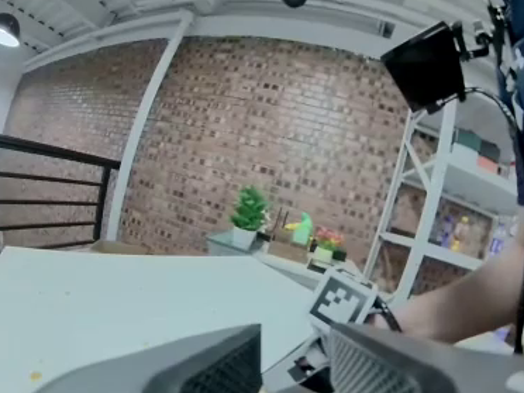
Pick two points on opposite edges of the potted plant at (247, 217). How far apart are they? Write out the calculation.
Physical size ≈ 26.7 cm
Edges: (238, 247), (257, 190)
Size in pixels = √((257 − 238)² + (247 − 190)²) = 60 px
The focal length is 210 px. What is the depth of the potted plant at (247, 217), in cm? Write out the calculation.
Distance = focal length × physical size ÷ size in pixels = 210 × 26.7 ÷ 60 = 93.5 cm
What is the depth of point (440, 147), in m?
0.804
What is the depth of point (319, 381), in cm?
24.1
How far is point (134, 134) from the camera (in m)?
1.505
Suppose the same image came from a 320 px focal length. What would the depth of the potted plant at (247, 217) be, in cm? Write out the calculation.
Distance = focal length × physical size ÷ size in pixels = 320 × 26.7 ÷ 60 = 142.4 cm
